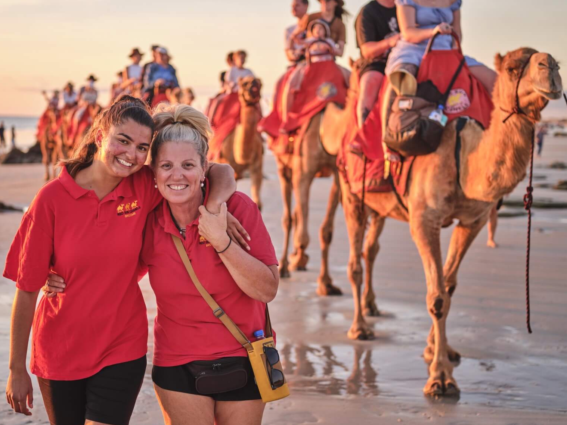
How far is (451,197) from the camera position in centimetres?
607

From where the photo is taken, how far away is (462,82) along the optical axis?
6321 mm

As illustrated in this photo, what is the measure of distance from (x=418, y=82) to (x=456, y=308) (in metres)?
2.90

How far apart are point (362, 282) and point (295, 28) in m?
5.57

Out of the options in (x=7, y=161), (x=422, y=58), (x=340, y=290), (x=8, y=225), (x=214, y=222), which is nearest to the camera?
(x=214, y=222)

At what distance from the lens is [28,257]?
10.3 feet

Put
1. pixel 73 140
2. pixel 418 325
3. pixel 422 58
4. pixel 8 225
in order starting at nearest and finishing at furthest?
1. pixel 422 58
2. pixel 418 325
3. pixel 8 225
4. pixel 73 140

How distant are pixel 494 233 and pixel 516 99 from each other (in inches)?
305

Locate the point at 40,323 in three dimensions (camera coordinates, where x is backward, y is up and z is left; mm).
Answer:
(-3293, -512, 1118)

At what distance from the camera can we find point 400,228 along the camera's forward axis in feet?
46.2

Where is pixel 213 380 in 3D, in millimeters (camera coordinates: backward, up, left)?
(-3092, -717, 299)

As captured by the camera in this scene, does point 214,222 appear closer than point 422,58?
Yes

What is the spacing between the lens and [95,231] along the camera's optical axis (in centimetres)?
323

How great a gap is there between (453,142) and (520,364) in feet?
6.51

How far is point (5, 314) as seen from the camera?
735 cm

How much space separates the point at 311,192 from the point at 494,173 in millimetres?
15282

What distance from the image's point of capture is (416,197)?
6.18m

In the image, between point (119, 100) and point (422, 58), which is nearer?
point (119, 100)

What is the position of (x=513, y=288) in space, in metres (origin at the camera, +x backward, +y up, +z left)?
(-9.03, -0.93, -2.82)

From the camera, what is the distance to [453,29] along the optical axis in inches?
264

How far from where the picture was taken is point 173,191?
3202 mm

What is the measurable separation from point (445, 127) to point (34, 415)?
3960mm

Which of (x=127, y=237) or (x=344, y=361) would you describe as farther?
(x=344, y=361)
